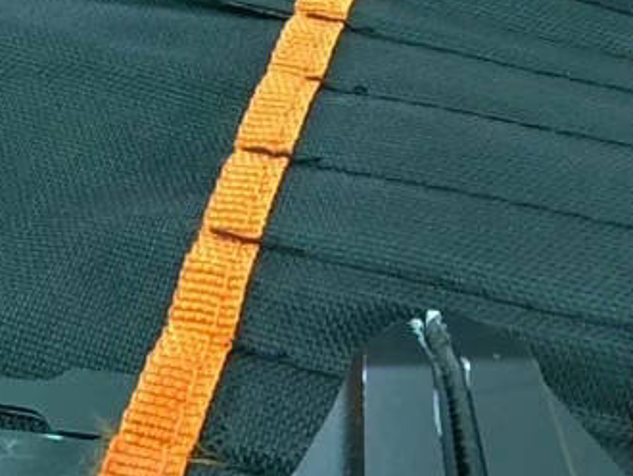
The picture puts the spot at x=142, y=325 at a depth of 0.109 m.
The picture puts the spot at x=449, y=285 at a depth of 0.109 m.
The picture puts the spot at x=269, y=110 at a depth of 0.133 m.
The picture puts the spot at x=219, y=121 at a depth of 0.133 m.
